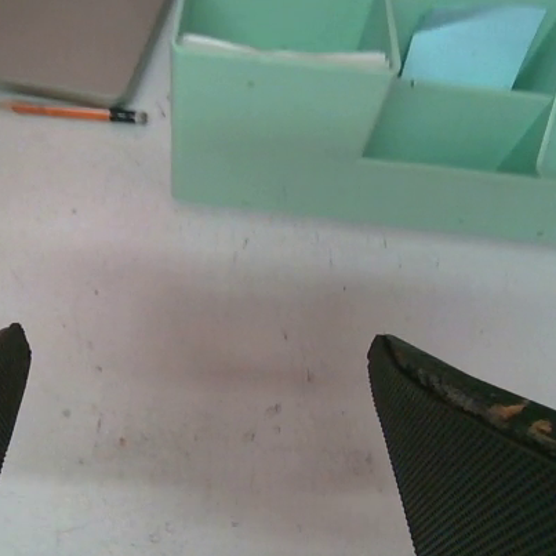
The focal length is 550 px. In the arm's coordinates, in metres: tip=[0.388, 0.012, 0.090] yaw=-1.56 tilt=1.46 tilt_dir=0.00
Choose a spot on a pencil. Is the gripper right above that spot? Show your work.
Pencil: at (120, 115)
Spot straight below the gripper: (188, 434)
Gap right in the image ≈ -0.041 m
Gap up in the image ≈ 0.170 m
Image right, in the arm's axes = (cos(yaw), sin(yaw)) = (cos(-1.56), sin(-1.56)) = (0.011, -1.000)
Image up, in the arm's axes = (-sin(yaw), cos(yaw)) = (1.000, 0.011)
Move = gap right × image right + gap up × image up = -0.041 × (0.011, -1.000) + 0.170 × (1.000, 0.011) = (0.170, 0.043) m
New position = tip + move = (0.388, 0.012) + (0.170, 0.043) = (0.558, 0.055) m
Length of the move = √(0.170² + 0.043²) = 0.175 m
Lined up (within 0.02 m)? 0.175 ≥ 0.02, so no
